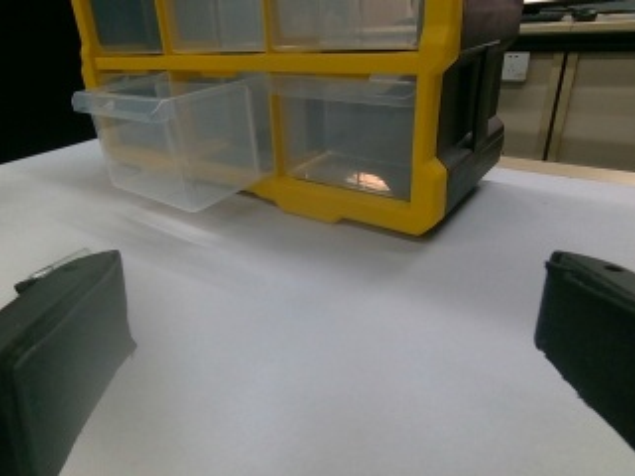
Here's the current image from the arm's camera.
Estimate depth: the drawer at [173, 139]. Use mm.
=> The depth is 275 millimeters.
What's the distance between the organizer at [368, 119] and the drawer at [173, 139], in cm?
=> It's about 12.9 centimeters.
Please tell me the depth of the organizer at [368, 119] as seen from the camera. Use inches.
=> The depth is 11.5 inches.
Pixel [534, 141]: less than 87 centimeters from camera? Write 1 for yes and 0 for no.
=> 0
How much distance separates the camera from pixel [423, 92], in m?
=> It's 0.250 meters away.
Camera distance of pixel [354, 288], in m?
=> Close to 0.254 meters.
